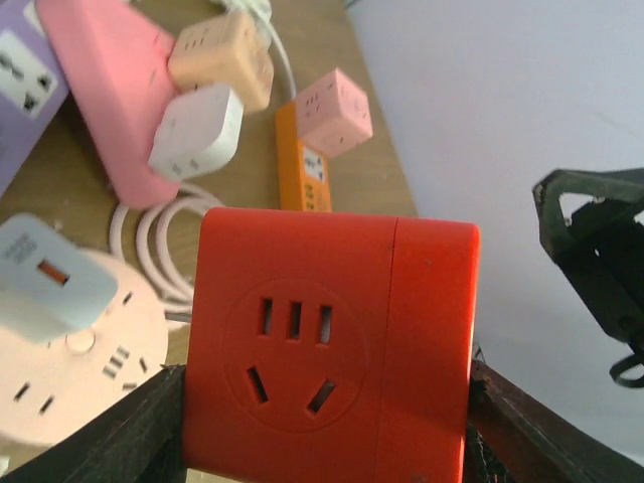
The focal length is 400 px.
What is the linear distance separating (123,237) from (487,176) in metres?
0.61

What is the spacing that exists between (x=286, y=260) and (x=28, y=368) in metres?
0.17

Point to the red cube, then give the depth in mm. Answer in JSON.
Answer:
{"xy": [322, 343], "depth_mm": 83}

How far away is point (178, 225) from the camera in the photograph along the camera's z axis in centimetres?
30.8

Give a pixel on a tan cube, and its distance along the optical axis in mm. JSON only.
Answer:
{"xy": [221, 60], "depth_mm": 268}

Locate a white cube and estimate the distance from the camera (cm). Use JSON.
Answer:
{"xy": [197, 131], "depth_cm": 23.6}

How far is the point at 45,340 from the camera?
18.6 centimetres

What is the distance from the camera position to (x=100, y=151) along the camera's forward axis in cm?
24.5

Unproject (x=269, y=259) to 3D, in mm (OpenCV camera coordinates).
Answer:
(-11, 3, 86)

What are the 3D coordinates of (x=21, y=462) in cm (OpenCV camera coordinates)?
(-15.0, 10.9, 19.6)

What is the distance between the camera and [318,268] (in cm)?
8.4

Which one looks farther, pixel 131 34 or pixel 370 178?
pixel 370 178

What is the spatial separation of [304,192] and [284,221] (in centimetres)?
31.6

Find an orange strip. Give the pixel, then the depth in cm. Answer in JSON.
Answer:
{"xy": [306, 171], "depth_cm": 41.2}

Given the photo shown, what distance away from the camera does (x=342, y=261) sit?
83 mm

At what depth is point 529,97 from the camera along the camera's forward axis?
63.7 centimetres

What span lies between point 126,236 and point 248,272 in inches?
8.65

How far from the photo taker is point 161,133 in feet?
0.81

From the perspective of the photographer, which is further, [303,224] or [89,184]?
[89,184]

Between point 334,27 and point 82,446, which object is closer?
point 82,446

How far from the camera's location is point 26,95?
214mm
